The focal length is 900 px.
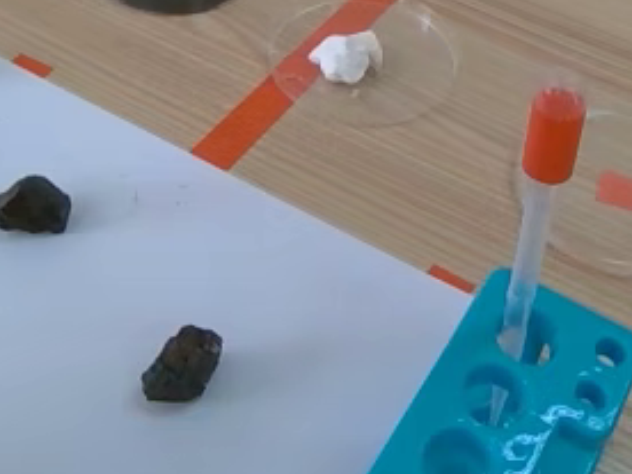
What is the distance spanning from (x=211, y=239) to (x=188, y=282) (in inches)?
0.85

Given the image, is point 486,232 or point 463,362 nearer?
point 463,362

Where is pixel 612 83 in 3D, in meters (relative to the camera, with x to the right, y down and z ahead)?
(0.148, -0.076, 0.430)

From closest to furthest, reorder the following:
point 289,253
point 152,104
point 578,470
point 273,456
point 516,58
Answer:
point 578,470 → point 273,456 → point 289,253 → point 152,104 → point 516,58

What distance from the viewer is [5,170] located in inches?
15.12

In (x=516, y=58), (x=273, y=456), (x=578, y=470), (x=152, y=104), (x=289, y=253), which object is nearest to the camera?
(x=578, y=470)

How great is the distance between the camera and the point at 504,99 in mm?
421

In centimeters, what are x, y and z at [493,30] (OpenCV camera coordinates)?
(9.2, -10.7, 45.1)

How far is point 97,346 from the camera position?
33.7cm

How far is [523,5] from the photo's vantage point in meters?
0.464

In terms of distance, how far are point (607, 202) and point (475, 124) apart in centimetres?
7.1

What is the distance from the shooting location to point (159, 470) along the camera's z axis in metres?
0.310

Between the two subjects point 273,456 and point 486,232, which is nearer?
point 273,456

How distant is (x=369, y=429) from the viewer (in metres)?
0.319

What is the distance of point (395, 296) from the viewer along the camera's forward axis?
1.154 feet

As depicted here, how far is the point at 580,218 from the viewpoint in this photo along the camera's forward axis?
377mm

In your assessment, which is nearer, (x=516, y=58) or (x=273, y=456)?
(x=273, y=456)

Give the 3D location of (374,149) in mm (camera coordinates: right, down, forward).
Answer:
(26, -39, 398)

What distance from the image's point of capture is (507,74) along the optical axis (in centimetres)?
43.1

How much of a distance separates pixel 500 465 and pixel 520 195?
0.561 feet

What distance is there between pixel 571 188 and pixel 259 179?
13.6 centimetres

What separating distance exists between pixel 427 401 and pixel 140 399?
11.8cm

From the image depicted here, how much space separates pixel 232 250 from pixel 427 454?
0.149 m
